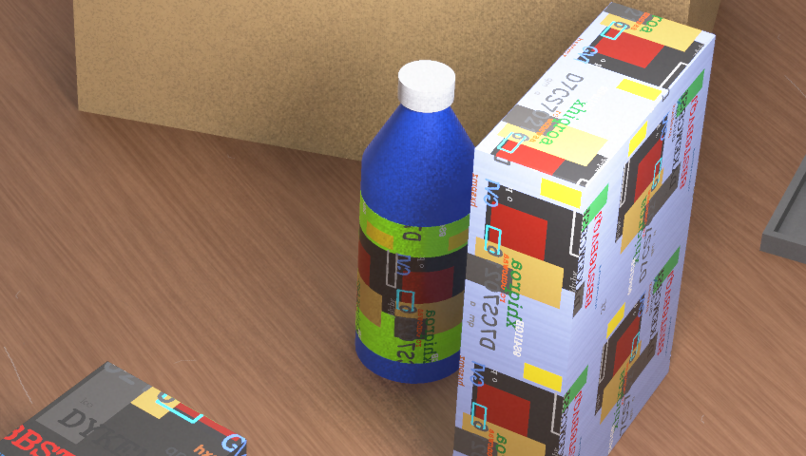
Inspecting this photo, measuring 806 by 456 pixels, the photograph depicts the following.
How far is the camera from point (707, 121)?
5.255 ft

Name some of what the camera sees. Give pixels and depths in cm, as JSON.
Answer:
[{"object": "bottle", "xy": [414, 233], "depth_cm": 132.1}]

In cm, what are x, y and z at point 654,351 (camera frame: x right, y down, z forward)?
(13.9, 6.8, 135.9)

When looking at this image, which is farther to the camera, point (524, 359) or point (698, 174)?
point (698, 174)

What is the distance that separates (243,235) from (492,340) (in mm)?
292

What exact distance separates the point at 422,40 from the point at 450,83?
0.646 ft

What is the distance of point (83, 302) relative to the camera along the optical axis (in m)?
1.431

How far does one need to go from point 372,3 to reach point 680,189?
0.887 ft

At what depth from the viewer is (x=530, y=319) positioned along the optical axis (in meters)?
1.217

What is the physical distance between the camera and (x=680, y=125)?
49.54 inches

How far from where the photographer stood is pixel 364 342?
54.61 inches

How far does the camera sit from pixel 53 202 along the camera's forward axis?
4.938 feet

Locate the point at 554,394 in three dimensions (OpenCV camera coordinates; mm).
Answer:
(76, 84, 1236)

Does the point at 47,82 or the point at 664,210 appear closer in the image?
the point at 664,210

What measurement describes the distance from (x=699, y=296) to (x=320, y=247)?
0.228 metres

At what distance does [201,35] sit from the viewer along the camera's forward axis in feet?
5.000

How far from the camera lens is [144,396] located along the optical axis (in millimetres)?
1276

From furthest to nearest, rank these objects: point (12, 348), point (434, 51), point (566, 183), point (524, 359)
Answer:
point (434, 51) → point (12, 348) → point (524, 359) → point (566, 183)
